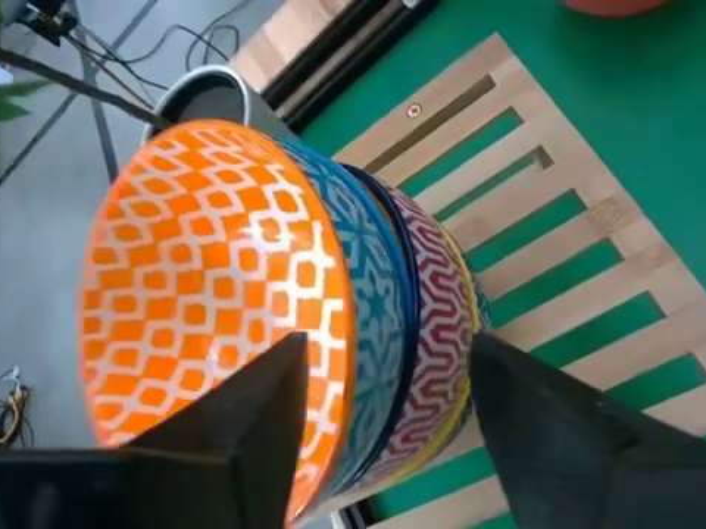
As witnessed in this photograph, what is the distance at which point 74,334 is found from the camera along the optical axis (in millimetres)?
2086

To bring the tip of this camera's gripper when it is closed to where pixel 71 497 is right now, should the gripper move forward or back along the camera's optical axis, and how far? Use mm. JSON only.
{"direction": "back", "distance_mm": 74}

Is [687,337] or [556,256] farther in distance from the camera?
[556,256]

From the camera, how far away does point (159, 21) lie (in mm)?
2280

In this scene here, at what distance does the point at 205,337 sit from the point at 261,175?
7.2cm

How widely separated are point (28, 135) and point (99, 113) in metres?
0.73

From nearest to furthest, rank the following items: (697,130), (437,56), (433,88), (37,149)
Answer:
(433,88) < (697,130) < (437,56) < (37,149)

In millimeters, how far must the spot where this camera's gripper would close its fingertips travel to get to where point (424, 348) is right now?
30

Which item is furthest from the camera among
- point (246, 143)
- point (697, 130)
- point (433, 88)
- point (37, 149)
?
point (37, 149)

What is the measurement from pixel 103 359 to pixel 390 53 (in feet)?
1.42

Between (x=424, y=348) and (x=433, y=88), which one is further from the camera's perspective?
(x=433, y=88)

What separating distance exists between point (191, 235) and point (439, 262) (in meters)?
0.09

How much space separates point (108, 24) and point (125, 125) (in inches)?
29.00

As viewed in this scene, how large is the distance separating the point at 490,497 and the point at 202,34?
229.4 cm

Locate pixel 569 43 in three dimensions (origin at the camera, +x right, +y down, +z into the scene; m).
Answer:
(0.183, -0.187, 0.403)

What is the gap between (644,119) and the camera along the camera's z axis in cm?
36.1

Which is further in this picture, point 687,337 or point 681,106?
point 681,106

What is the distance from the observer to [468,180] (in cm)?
23.9

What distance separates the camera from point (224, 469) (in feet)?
0.18

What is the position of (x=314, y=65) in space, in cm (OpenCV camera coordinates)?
(-4.4, -22.3, 53.4)

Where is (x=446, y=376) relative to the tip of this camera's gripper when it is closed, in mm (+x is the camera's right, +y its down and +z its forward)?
(20, 15, 38)

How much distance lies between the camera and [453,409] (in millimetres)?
158

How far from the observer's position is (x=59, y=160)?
2.49 metres

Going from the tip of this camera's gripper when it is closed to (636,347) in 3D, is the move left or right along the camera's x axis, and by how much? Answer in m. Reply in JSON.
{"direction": "right", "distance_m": 0.103}

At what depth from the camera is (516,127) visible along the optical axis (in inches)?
9.61

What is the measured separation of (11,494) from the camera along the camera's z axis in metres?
0.04

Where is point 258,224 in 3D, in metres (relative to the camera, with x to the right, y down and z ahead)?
(-0.034, -0.015, 0.173)
